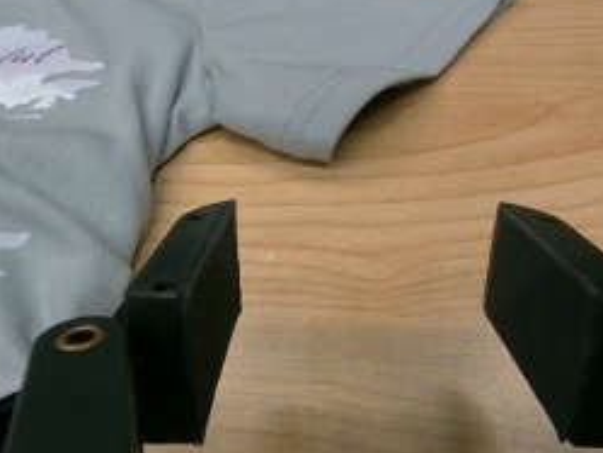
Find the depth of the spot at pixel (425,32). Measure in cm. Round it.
21cm.
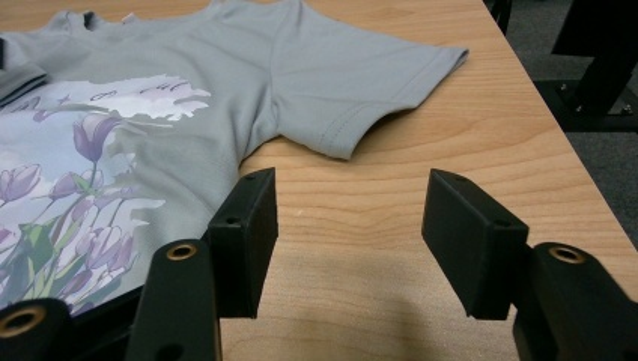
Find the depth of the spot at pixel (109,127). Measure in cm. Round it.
19cm.
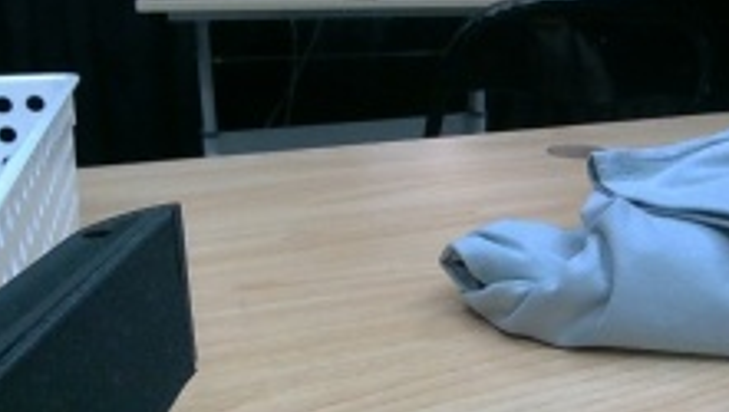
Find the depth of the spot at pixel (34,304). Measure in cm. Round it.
7cm.
